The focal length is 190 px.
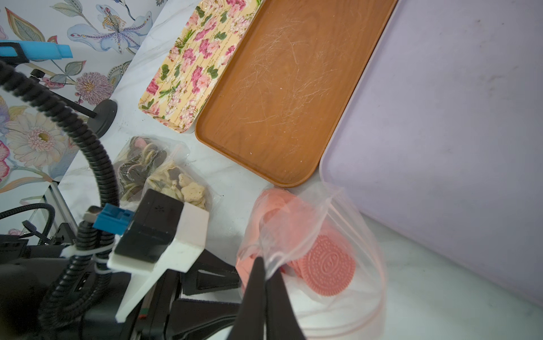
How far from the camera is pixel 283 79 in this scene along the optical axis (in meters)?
0.28

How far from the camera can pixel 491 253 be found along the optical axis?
5.48 inches

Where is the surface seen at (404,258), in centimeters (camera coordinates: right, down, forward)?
(11.9, 7.6, 16.2)

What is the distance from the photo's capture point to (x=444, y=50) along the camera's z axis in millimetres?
197

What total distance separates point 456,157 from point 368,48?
15.1 centimetres

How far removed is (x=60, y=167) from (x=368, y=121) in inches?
31.90

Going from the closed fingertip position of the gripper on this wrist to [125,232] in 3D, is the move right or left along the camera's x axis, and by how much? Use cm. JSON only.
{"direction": "left", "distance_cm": 7.4}

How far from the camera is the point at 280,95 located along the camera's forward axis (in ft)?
0.90

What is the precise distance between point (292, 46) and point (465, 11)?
0.20 metres

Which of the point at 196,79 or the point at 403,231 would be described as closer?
the point at 403,231

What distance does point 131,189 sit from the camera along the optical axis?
32.5 cm

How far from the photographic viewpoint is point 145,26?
62.5 centimetres

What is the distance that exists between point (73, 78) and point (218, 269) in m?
0.69

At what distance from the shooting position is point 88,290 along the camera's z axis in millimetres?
139

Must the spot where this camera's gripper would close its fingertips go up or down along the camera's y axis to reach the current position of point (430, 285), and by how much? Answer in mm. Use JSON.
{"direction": "down", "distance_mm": 40}

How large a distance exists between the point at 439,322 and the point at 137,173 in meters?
0.41

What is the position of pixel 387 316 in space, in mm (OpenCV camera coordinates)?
(100, 118, 155)

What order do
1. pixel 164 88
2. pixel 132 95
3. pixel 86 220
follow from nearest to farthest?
pixel 86 220
pixel 164 88
pixel 132 95

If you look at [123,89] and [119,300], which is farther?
[123,89]

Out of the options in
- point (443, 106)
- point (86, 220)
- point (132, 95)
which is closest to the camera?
point (86, 220)

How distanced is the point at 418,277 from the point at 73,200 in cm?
66.4

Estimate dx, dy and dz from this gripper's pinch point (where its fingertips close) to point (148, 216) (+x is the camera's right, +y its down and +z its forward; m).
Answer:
(-0.063, -0.024, 0.005)

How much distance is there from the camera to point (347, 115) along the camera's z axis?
0.21 metres

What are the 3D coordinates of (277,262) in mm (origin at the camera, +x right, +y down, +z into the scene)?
(6, 43, 88)

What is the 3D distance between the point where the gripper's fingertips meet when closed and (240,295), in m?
0.14

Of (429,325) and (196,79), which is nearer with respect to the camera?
(429,325)

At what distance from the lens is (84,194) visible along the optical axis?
446mm
